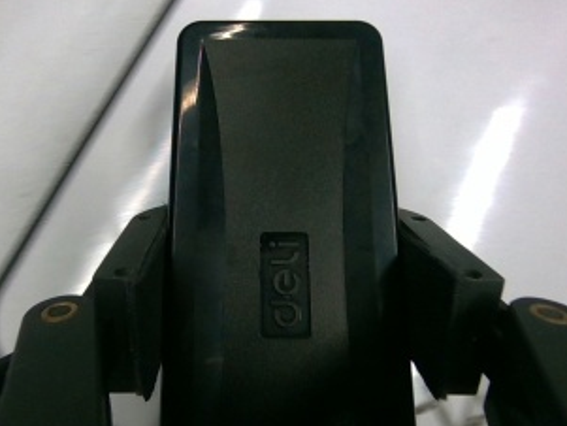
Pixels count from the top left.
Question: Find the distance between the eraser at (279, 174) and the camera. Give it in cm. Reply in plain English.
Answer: About 8.0 centimetres.

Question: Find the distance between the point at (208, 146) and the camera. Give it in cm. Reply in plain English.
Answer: About 8.0 centimetres.

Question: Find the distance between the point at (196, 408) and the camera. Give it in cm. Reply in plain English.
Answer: About 6.8 centimetres.

